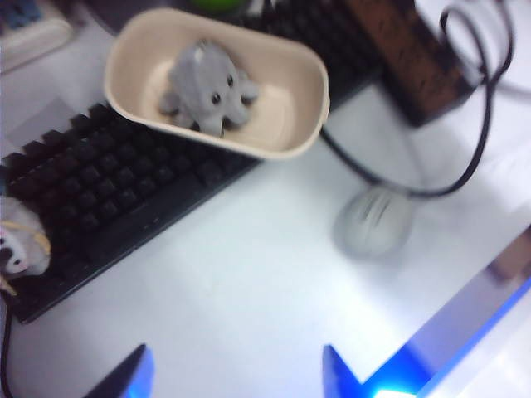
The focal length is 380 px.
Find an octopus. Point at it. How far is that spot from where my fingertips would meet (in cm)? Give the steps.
Where the fingertips would meet: pixel (235, 350), depth ≈ 9.5 cm
Octopus: pixel (207, 94), depth ≈ 31.7 cm
Ahead = object depth - fingertip depth = 31.7 - 9.5 = 22.2 cm
Right of the fingertips ≈ -4.5 cm
Down from the fingertips ≈ -12.6 cm
Straight-line distance = sqrt(ahead^2 + right^2 + down^2) = sqrt(22.2^2 + (-4.5)^2 + (-12.6)^2) = 25.9 cm
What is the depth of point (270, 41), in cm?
34.2
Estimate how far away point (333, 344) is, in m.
0.351
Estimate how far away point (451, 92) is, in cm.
40.6
